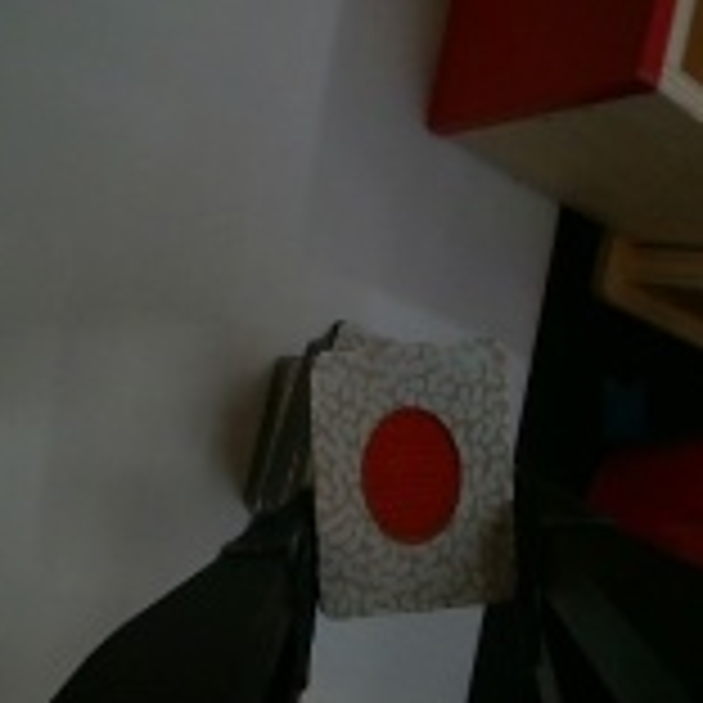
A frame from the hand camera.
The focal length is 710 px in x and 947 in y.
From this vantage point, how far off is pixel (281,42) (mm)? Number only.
209
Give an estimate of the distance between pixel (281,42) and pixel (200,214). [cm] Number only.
4
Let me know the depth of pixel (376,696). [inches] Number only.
10
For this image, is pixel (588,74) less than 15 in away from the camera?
yep
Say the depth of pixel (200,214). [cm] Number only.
20
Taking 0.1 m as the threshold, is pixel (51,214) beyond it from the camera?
yep
